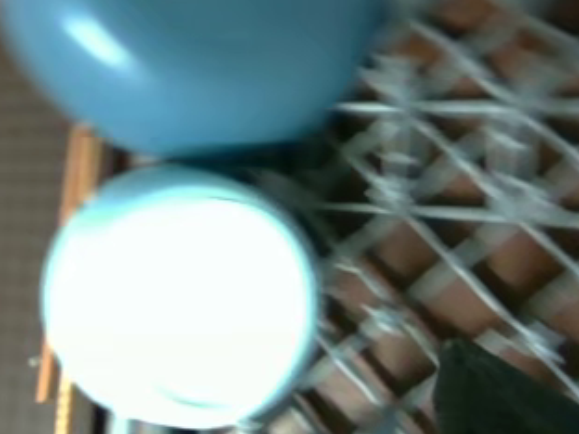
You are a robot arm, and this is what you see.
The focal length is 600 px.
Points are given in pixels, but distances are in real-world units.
If I drew a straight line from point column 539, row 119 to point column 401, row 171, how long would it be? Roughly is fine.
=> 7 centimeters
What is the depth value of point column 401, row 171? Roughly is fine.
=> 34 centimeters
If I'm looking through this camera, how far away is point column 234, row 342? Roughly is fine.
=> 24 centimeters
depth of point column 548, row 69
Roughly is fine.
=> 33 centimeters
